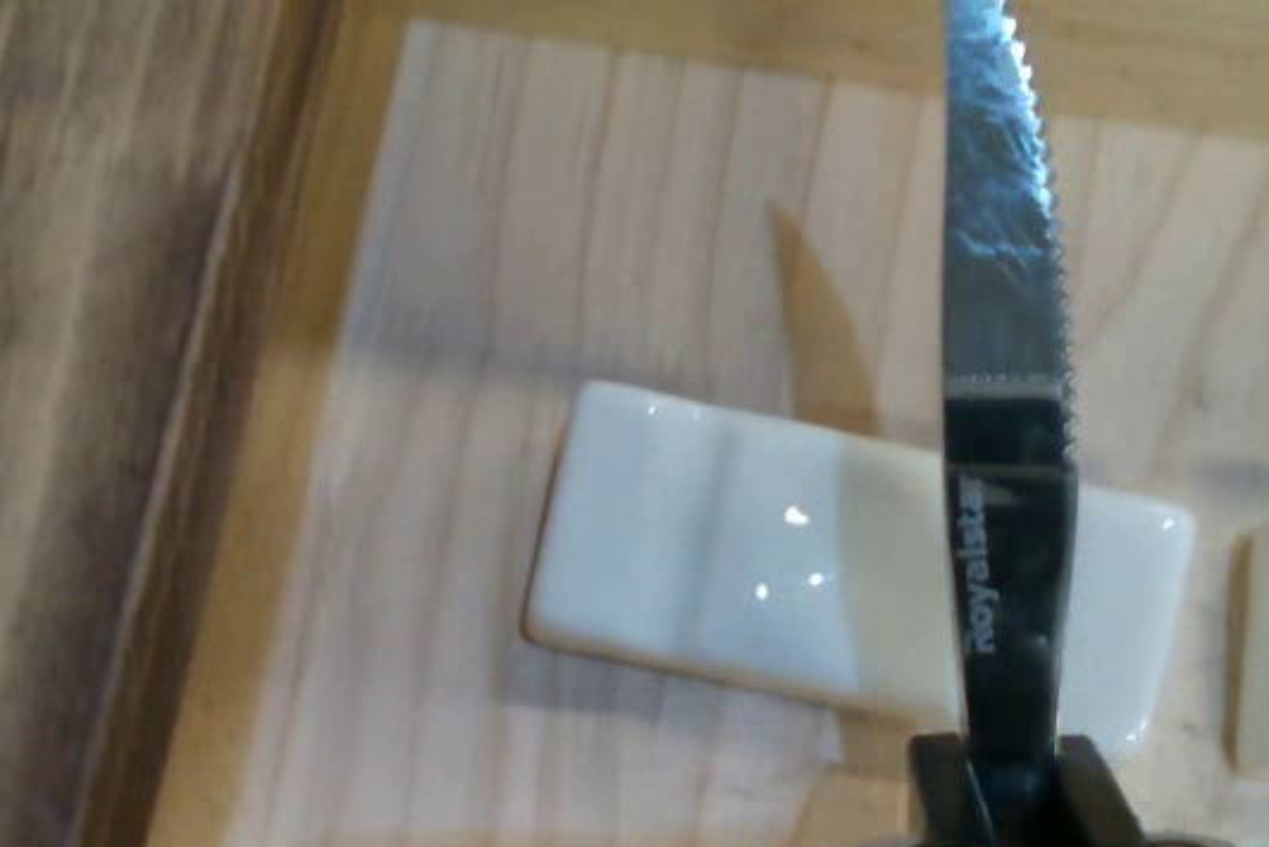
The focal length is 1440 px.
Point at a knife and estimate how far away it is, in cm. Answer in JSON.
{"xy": [1012, 483], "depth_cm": 15.8}
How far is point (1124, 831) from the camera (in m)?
0.150
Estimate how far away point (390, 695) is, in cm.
25.3
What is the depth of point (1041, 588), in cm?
16.2
